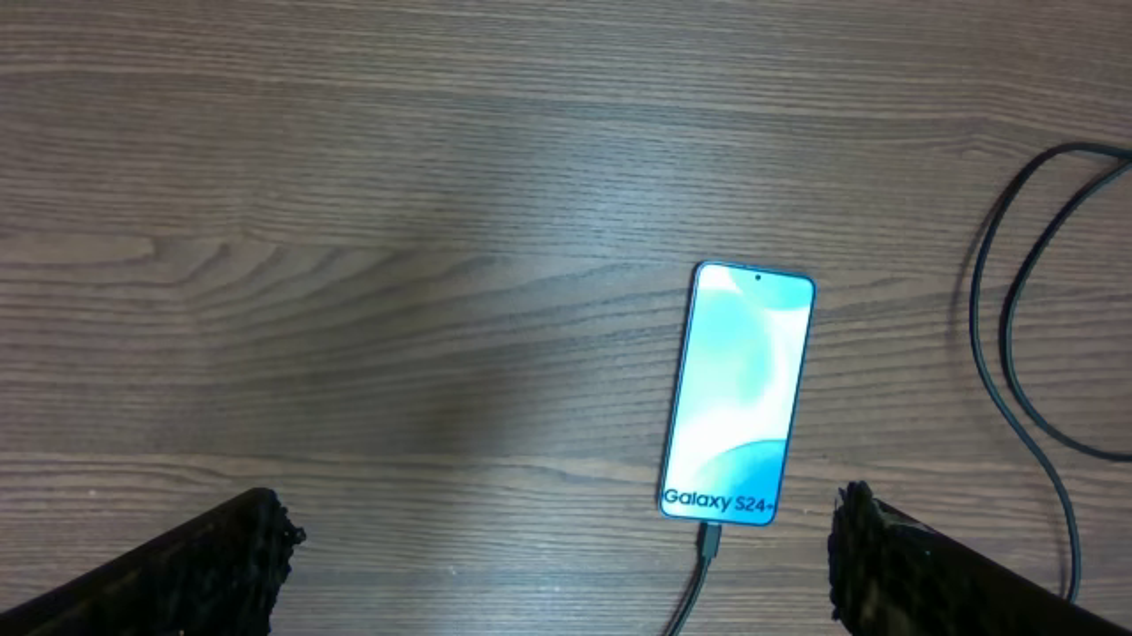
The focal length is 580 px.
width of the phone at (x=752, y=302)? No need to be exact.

8 centimeters

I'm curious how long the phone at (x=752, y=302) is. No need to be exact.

16 centimeters

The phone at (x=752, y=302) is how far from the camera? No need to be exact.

34 centimeters

